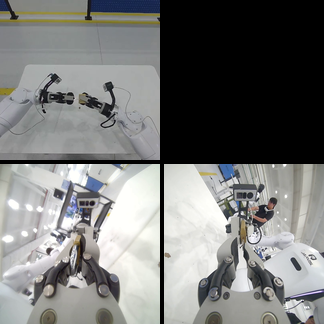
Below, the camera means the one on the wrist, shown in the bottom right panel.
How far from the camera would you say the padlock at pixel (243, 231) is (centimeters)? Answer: 13.6 cm
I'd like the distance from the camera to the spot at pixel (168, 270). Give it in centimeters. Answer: 15.2 cm
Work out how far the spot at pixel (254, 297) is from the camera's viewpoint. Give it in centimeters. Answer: 5.6 cm
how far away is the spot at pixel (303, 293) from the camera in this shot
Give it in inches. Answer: 11.6 in
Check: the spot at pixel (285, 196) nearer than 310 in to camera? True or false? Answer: true
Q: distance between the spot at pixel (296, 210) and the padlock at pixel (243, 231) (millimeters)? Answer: 4688 mm
